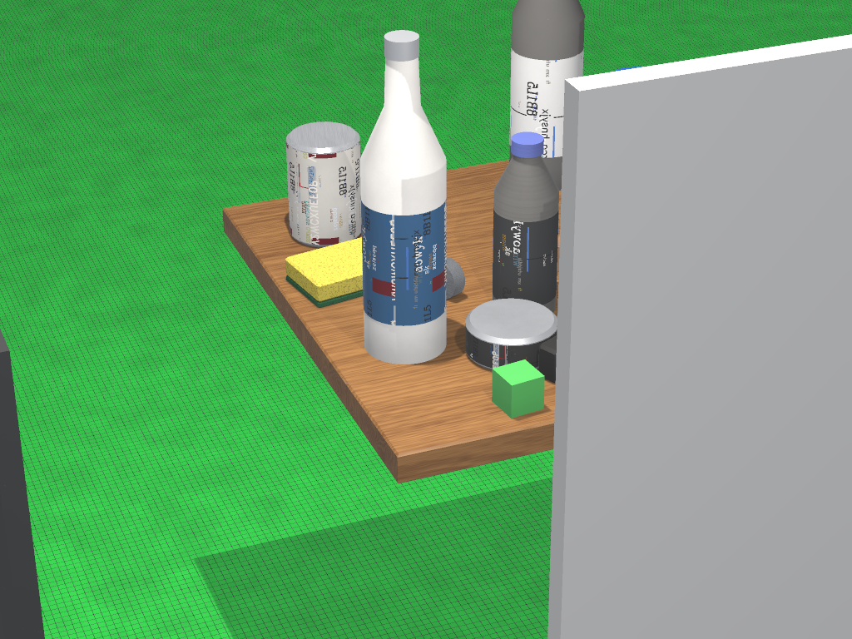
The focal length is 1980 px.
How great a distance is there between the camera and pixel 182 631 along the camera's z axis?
2439mm

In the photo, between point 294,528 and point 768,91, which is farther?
point 294,528

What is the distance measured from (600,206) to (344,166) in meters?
0.790

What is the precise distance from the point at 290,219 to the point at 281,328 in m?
1.110

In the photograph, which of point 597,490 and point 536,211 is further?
point 536,211

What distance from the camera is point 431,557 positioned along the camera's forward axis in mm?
2572

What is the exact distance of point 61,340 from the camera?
308.2cm

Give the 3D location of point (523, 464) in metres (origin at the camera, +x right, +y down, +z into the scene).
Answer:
(0.137, 0.203, 2.765)

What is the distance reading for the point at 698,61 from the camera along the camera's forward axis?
3.936 ft

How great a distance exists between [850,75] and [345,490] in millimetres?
1577

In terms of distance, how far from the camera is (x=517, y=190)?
1811mm

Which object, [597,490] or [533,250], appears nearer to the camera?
[597,490]

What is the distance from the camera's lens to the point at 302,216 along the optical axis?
199.2 centimetres

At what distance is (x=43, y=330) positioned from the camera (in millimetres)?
3111

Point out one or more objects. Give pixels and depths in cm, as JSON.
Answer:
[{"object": "can", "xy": [507, 332], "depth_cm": 177.8}]

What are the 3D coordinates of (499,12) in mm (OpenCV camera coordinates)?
(162, -678, 4368)

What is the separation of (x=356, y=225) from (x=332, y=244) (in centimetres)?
3.2

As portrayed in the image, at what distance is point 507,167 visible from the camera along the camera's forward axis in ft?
5.978
